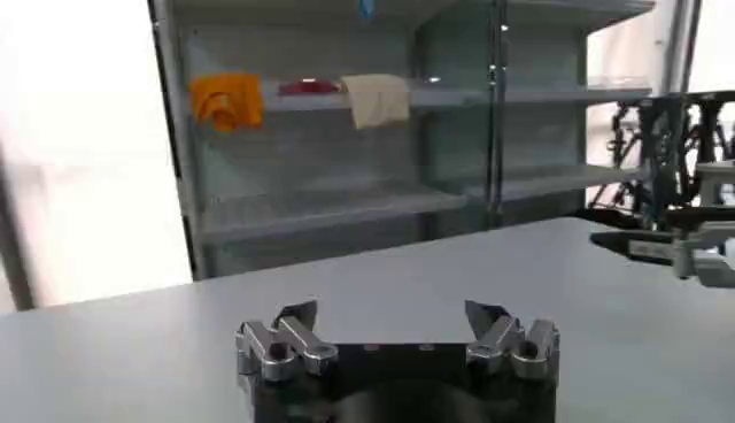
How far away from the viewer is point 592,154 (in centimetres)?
210.2

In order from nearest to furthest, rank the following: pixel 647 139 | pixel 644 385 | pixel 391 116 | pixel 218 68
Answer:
1. pixel 644 385
2. pixel 391 116
3. pixel 218 68
4. pixel 647 139

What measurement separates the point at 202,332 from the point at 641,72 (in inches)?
97.84

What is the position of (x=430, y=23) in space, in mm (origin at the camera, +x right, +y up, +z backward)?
(244, 765, -1499)

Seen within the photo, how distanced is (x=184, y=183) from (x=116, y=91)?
0.783 meters

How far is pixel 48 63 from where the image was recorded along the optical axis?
135.0cm

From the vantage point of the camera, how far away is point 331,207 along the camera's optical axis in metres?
1.286

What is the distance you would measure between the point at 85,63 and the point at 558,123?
2099 mm

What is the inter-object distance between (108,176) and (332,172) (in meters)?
0.882

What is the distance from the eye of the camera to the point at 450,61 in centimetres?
151.6

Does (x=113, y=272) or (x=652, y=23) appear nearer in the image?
(x=113, y=272)

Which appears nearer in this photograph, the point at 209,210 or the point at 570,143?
the point at 209,210

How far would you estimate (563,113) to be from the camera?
76.50 inches

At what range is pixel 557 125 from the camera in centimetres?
194.3

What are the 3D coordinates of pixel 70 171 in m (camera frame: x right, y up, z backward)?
(-1.147, 0.171, -1.445)

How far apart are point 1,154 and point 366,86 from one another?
135.3 centimetres

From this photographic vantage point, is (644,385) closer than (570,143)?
Yes

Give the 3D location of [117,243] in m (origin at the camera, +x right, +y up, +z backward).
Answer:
(-1.034, -0.110, -1.548)

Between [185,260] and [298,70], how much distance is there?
927mm

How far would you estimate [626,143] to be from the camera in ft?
6.700

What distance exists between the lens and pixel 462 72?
151.9 cm

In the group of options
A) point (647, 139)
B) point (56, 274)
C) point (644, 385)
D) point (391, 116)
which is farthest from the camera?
point (647, 139)

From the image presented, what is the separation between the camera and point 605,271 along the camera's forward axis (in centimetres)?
55.1
